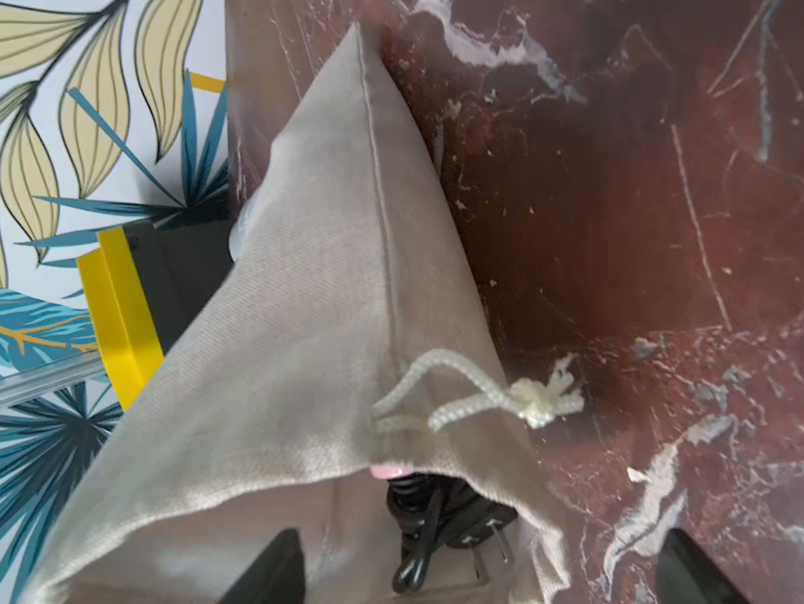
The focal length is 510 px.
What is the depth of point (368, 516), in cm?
21.2
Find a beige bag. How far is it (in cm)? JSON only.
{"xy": [246, 444], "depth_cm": 11.9}
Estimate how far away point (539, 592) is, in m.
0.181
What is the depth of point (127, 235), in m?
0.563
